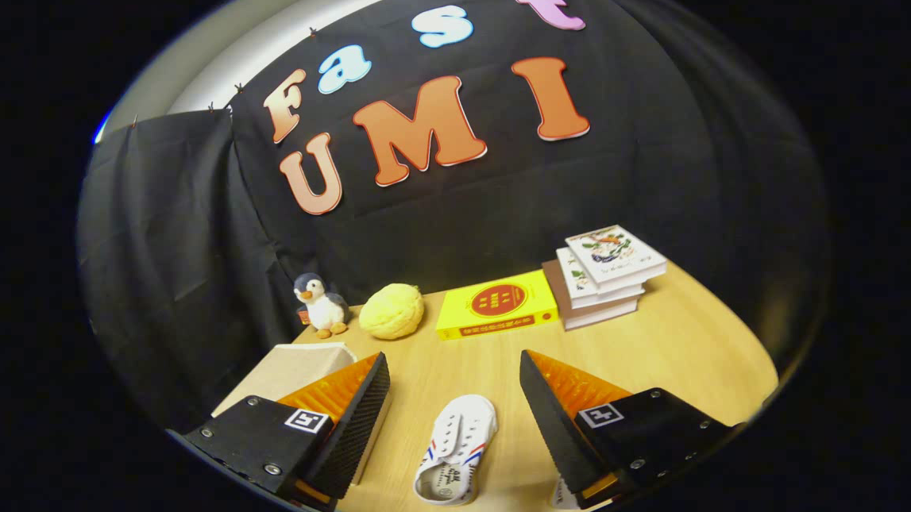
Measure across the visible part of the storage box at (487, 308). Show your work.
Physical size ≈ 27.7 cm
Endpoints: (438, 320), (552, 293)
Size in pixels = √((552 - 438)² + (320 - 293)²) = 117 px
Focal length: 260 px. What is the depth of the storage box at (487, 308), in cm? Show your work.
Depth = focal length · physical size / size in pixels = 260 · 27.7 / 117 = 61.6 cm
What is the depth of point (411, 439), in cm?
31.4
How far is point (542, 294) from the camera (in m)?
0.57
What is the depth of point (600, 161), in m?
0.65
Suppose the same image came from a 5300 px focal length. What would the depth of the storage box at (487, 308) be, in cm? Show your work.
Depth = focal length · physical size / size in pixels = 5300 · 27.7 / 117 = 1254.8 cm
